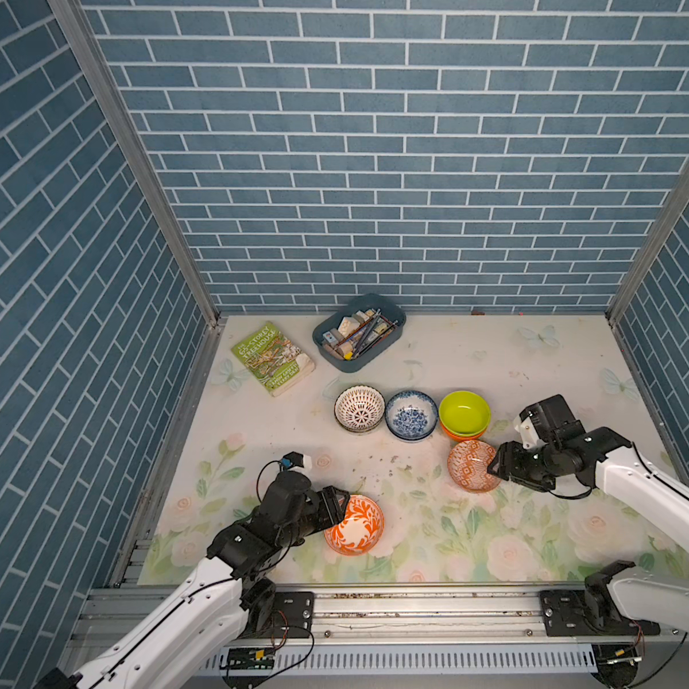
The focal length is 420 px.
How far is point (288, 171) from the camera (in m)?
0.937
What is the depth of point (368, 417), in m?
0.987
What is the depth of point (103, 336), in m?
0.801
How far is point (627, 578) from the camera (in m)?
0.637
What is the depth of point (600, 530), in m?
0.851
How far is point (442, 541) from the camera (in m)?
0.837
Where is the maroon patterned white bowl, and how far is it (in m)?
(358, 408), 0.995 m
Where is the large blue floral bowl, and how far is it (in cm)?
(410, 415), 98.8 cm
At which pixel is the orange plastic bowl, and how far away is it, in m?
(453, 435), 0.917 m
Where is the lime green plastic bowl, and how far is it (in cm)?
(464, 414), 98.5 cm
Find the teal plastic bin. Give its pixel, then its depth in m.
(368, 330), 1.160 m
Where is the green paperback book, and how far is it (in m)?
(278, 365), 1.077 m
